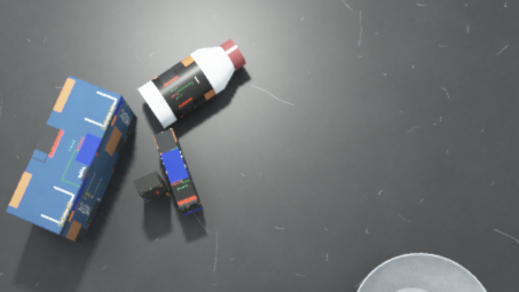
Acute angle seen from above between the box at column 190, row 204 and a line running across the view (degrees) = 69
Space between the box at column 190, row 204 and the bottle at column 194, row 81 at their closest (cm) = 1
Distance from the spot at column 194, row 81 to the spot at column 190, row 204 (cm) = 12
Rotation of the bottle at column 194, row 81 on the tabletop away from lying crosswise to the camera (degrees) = 34
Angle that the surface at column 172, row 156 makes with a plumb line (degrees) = 90
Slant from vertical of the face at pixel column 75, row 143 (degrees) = 90
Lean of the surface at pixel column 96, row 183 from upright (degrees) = 0
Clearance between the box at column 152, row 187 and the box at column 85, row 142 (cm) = 4
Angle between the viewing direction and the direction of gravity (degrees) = 13
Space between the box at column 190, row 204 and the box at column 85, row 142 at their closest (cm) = 3
